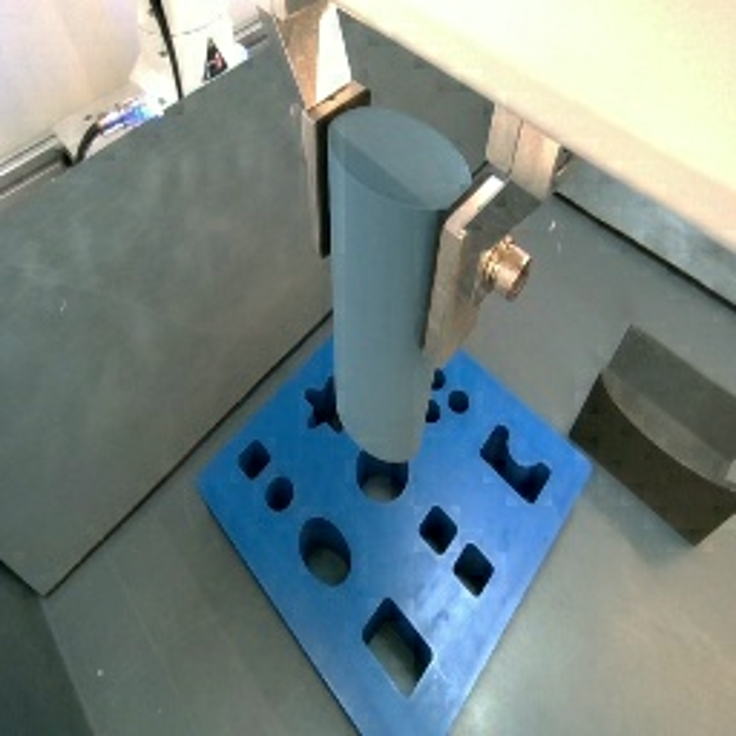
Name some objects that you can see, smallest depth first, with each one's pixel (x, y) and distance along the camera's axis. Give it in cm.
1. blue shape sorter board: [398, 582]; 32.4 cm
2. dark gray block: [651, 418]; 41.4 cm

